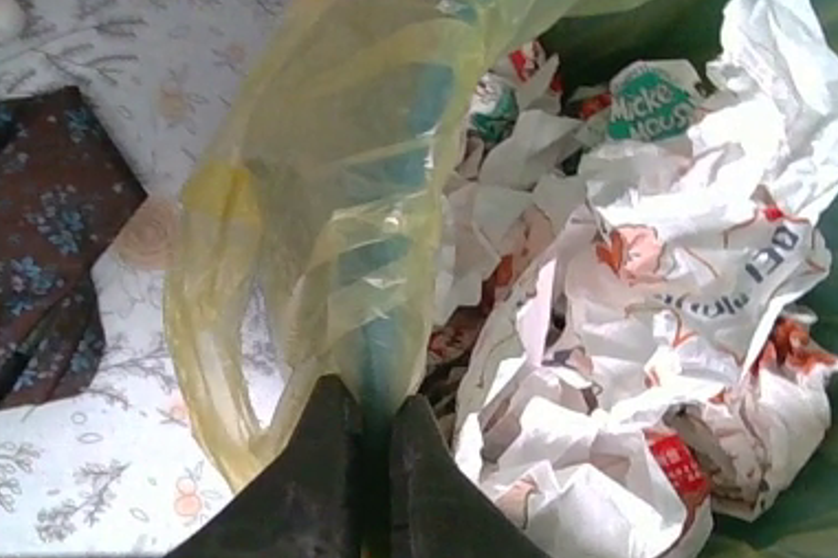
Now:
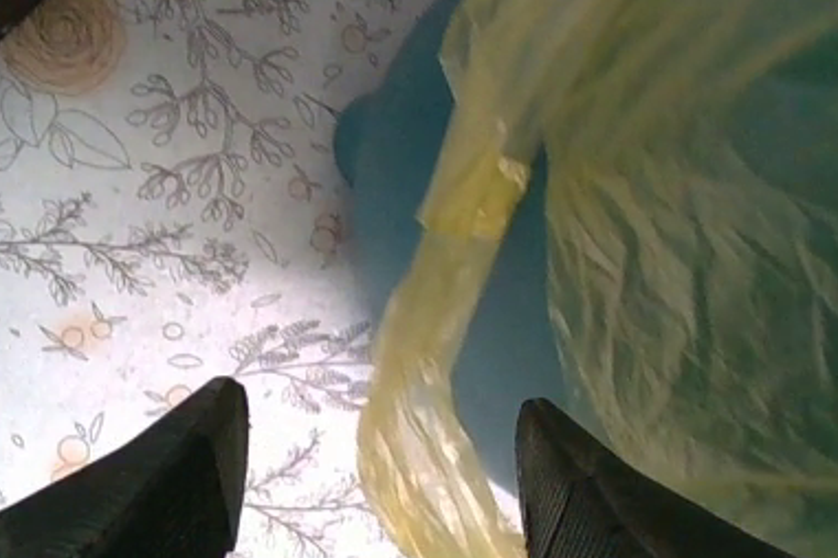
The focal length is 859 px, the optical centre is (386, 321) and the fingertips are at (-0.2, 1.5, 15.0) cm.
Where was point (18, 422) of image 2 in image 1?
[151, 470]
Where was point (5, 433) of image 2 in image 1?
[144, 477]
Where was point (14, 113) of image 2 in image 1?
[128, 284]
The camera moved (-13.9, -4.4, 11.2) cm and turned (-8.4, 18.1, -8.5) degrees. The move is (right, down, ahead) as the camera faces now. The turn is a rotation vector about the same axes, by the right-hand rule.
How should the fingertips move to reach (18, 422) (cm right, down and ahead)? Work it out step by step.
Match in image 1: (151, 470)
Lens distortion: small
Without the rotation = (151, 470) rotated by (8.4, -18.1, 8.5) degrees = (-188, 292)
Parallax in x = -188 - 18 = -206 px
Pixels from centre = -188 - 386 = -574 px
Depth = (focal length * move right - pixels from centre * move ahead) / parallax = (859 * (-13.9) - (-574) * 11.2) / (-206) = (-11940.1 - (-6428.8)) / (-206) = -5511.3 / (-206) = 26.8 cm
Right of the camera = (x - centre x) * depth / focal length = (18 - 386) * 26.8 / 859 = -11.5 cm
Down from the camera = (y - centre y) * depth / focal length = (422 - 321) * 26.8 / 859 = 3.2 cm
From the fingertips = (right, down, depth) - fingertips = (-11.5, 3.2, 26.8) - (-0.2, 1.5, 15.0) = (-11.3, 1.7, 11.8) cm
Between the fingers? no
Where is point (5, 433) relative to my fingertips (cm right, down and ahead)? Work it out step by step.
Match in image 1: (144, 477)
Lens distortion: small
Without the rotation = (144, 477) rotated by (8.4, -18.1, 8.5) degrees = (-198, 298)
Parallax in x = -198 - 5 = -203 px
Pixels from centre = -198 - 386 = -584 px
Depth = (focal length * move right - pixels from centre * move ahead) / parallax = (859 * (-13.9) - (-584) * 11.2) / (-203) = (-11940.1 - (-6540.8)) / (-203) = -5399.3 / (-203) = 26.6 cm
Right of the camera = (x - centre x) * depth / focal length = (5 - 386) * 26.6 / 859 = -11.8 cm
Down from the camera = (y - centre y) * depth / focal length = (433 - 321) * 26.6 / 859 = 3.5 cm
From the fingertips = (right, down, depth) - fingertips = (-11.8, 3.5, 26.6) - (-0.2, 1.5, 15.0) = (-11.6, 2.0, 11.6) cm
Between the fingers? no
